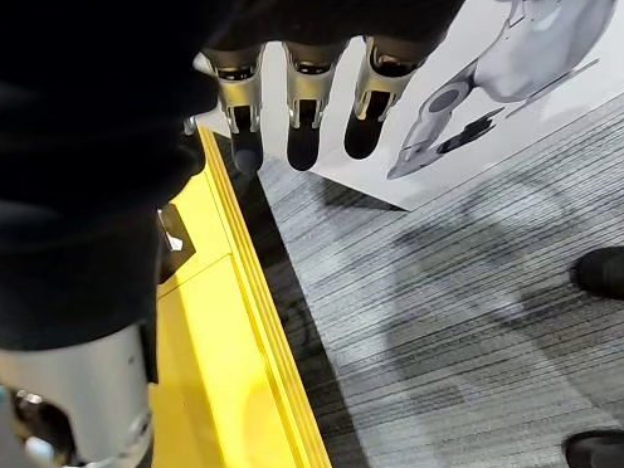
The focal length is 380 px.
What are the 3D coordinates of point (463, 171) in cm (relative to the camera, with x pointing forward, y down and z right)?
(53.2, -8.4, 20.4)

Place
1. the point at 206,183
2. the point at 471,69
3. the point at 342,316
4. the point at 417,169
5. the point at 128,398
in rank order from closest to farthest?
the point at 128,398 → the point at 471,69 → the point at 417,169 → the point at 206,183 → the point at 342,316

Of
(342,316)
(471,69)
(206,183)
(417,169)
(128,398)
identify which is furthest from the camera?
(342,316)

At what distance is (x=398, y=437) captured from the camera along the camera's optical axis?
2.000 ft

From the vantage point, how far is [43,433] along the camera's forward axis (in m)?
0.062

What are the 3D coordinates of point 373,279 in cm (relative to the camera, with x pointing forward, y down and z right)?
(63.8, 7.7, 9.9)

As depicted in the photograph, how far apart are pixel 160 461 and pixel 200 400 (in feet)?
0.413

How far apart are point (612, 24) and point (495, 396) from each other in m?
0.452

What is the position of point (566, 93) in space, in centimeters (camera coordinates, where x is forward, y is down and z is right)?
(42.6, -15.1, 27.1)

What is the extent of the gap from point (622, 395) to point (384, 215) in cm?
36.5

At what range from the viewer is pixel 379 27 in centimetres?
6.8

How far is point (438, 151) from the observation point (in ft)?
1.438

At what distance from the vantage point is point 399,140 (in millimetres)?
375

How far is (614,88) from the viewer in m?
0.465

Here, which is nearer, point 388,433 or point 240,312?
point 240,312

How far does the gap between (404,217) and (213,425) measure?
0.421 metres

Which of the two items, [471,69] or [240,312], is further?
[240,312]

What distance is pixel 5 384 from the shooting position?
5.7 centimetres

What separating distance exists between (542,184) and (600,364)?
23.0 cm

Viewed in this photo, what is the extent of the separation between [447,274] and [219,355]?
35.3cm

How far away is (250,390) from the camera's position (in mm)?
497

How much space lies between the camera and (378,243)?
635 millimetres

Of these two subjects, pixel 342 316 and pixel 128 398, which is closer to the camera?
pixel 128 398
